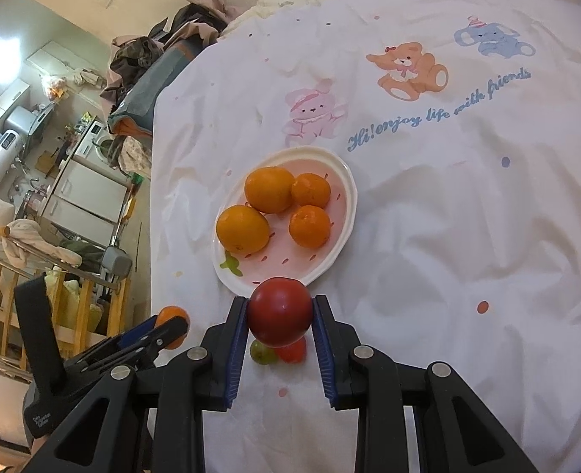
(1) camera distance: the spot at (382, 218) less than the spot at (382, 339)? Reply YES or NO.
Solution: NO
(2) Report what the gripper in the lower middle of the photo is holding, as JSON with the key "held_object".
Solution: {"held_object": "round dark red fruit, like a tomato"}
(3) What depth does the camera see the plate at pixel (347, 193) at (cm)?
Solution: 26.3 cm
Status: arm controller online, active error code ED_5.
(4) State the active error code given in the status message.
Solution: ED_5
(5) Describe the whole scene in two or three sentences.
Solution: A table covered with a white cloth printed with cartoon animals and writing has a plate of orange round fruits on it, with a few more fruits nearby. Black gripper fingers reach in from the bottom, and another black gripper is at the left. A cluttered room can be seen past the table's left edge.
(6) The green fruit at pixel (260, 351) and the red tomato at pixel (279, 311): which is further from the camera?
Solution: the green fruit
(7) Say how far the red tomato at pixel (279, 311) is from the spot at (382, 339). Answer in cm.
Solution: 13.1 cm
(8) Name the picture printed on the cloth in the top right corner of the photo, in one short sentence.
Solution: It is a blue cartoon animal.
